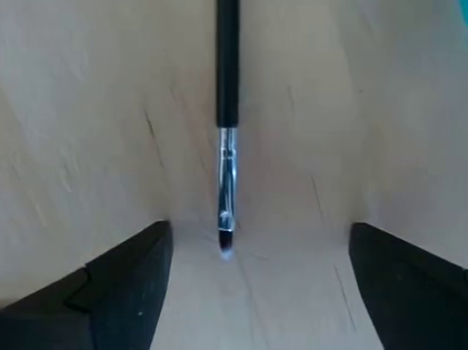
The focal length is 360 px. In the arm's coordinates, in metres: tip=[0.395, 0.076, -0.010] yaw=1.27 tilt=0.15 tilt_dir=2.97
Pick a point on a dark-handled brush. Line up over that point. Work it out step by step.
Dark-handled brush: pixel (226, 111)
Spot straight below the gripper: (265, 236)
Error right in the picture ≈ -0.013 m
Error up in the picture ≈ 0.037 m
Picture right, in the arm's axes = (cos(yaw), sin(yaw)) = (cos(1.27), sin(1.27)) = (0.296, 0.955)
Picture up, in the arm's axes = (-sin(yaw), cos(yaw)) = (-0.955, 0.296)
Move = error right × picture right + error up × picture up = -0.013 × (0.296, 0.955) + 0.037 × (-0.955, 0.296) = (-0.039, -0.001) m
Goal = tip + move = (0.395, 0.076) + (-0.039, -0.001) = (0.356, 0.075) m
Length of the move = √((-0.039)² + (-0.001)²) = 0.039 m
Lined up before moving (within 0.02 m)? 0.039 ≥ 0.02, so no
